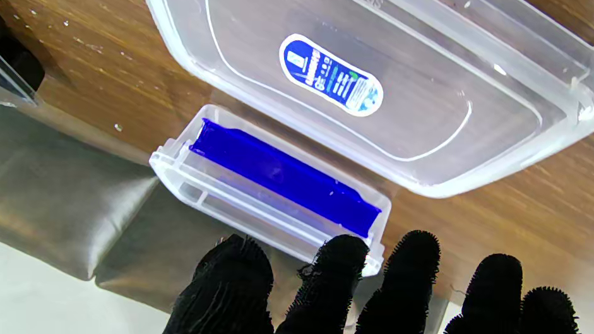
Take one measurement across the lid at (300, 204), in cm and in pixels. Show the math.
Physical span ≈ 19.4 cm
Endpoints: (171, 139), (382, 246)
Apparent span = √((382 − 171)² + (246 − 139)²) = 237 px
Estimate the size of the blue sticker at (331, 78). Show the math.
Physical span ≈ 5.9 cm
Endpoints: (280, 49), (380, 105)
Apparent span = √((380 − 280)² + (105 − 49)²) = 115 px
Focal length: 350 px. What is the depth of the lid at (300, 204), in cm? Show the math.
Distance from the camera = focal length × physical span / apparent span = 350 × 19.4 / 237 = 28.6 cm
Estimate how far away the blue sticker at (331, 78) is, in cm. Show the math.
Distance from the camera = focal length × physical span / apparent span = 350 × 5.9 / 115 = 18.0 cm
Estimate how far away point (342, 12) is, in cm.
14.4
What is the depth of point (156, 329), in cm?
51.8
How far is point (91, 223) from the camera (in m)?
0.519
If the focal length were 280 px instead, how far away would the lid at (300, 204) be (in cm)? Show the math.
Distance from the camera = focal length × physical span / apparent span = 280 × 19.4 / 237 = 22.9 cm
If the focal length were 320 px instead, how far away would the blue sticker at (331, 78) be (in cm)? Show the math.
Distance from the camera = focal length × physical span / apparent span = 320 × 5.9 / 115 = 16.4 cm
